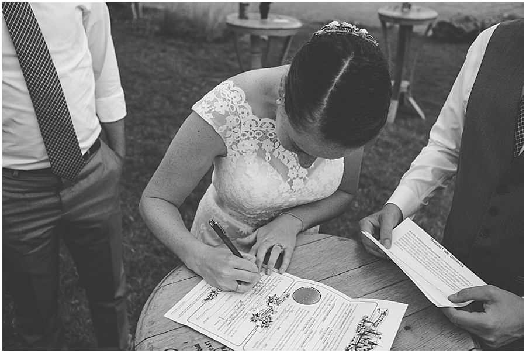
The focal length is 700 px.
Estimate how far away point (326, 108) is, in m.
1.195
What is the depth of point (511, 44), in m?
1.312
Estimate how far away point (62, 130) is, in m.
1.515
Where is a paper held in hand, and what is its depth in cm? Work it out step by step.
Pixel: (428, 264)
Edges: (363, 232), (471, 300)
Size in pixels = sqrt((471 - 363)^2 + (300 - 232)^2) = 128 px
Physical size: about 24.0 cm
Depth = focal length * physical size / size in pixels = 700 * 24.0 / 128 = 131.2 cm
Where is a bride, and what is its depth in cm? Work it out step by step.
Pixel: (270, 157)
Edges: (177, 255), (376, 42)
Size in pixels = sqrt((376 - 177)^2 + (255 - 42)^2) = 291 px
Physical size: about 57.6 cm
Depth = focal length * physical size / size in pixels = 700 * 57.6 / 291 = 138.6 cm
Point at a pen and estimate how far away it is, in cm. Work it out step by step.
Pixel: (224, 237)
Edges: (210, 219), (242, 258)
Size in pixels = sqrt((242 - 210)^2 + (258 - 219)^2) = 50 px
Physical size: about 9.6 cm
Depth = focal length * physical size / size in pixels = 700 * 9.6 / 50 = 134.4 cm
